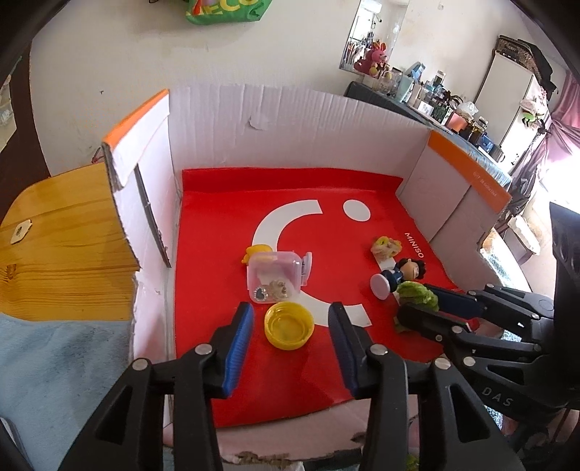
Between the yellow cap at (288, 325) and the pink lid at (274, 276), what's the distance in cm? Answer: 3.3cm
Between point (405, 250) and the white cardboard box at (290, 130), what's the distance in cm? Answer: 16.6cm
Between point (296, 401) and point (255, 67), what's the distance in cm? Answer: 125.4cm
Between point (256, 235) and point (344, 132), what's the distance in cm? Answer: 13.5cm
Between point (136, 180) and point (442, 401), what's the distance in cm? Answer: 16.1cm
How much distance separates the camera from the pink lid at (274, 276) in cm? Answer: 14.3cm
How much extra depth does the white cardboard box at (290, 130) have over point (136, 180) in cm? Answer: 9.4cm
